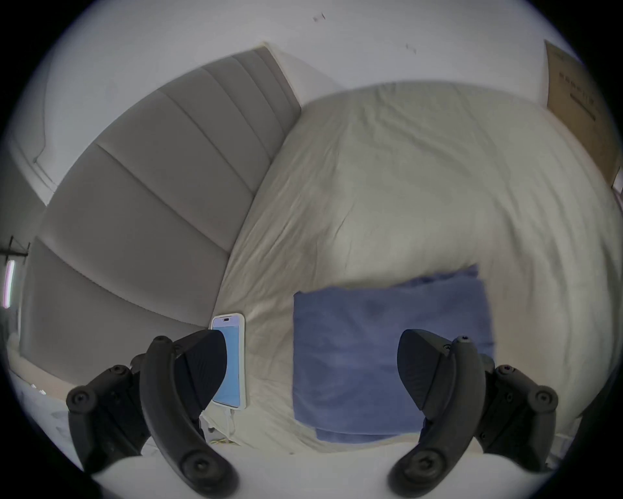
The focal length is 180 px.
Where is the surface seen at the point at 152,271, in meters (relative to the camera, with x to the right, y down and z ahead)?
(-0.236, 0.031, 0.205)

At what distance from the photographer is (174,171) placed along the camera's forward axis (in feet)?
0.756

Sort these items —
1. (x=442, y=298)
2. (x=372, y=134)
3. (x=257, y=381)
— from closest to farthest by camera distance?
(x=442, y=298), (x=257, y=381), (x=372, y=134)

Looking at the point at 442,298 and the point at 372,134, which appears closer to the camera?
the point at 442,298

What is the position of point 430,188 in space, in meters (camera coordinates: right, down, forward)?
(0.203, -0.106, 0.263)

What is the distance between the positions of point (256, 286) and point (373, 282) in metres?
0.194

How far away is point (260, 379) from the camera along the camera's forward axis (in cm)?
21.9

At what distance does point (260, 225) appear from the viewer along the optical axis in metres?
0.383

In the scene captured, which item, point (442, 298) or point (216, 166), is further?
point (216, 166)

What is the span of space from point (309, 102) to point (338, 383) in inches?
40.70

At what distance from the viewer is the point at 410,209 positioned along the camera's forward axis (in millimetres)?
261

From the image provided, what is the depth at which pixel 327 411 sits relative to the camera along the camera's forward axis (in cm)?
16.0

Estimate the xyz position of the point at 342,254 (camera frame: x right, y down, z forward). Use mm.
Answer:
(46, 6, 273)

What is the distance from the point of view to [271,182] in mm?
459

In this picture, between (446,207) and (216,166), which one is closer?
(446,207)

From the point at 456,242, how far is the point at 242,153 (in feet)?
1.499

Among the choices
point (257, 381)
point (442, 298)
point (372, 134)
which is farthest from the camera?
point (372, 134)

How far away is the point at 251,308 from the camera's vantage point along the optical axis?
11.36 inches

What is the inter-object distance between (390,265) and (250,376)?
25.9 cm

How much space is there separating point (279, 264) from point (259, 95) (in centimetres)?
50.5

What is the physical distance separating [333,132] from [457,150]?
35.1 cm

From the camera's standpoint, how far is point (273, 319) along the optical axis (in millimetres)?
263

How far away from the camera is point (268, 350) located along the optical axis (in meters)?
0.239
